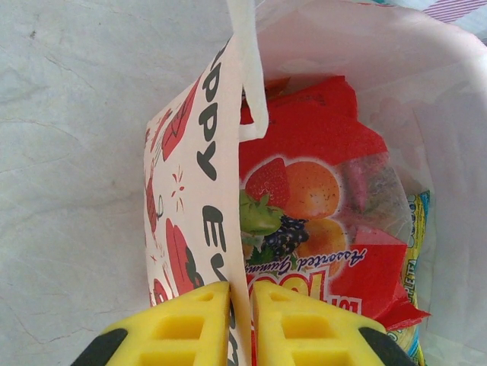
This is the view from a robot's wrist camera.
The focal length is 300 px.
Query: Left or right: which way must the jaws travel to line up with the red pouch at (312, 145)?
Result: right
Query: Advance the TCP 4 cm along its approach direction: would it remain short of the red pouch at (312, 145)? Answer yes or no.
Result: Yes.
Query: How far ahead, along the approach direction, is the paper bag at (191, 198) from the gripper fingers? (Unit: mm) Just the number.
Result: 32
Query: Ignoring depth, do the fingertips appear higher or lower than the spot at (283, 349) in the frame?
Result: Higher.
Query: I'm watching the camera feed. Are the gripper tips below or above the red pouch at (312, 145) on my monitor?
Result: Below.
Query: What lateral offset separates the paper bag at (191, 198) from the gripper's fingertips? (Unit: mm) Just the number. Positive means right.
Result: -19
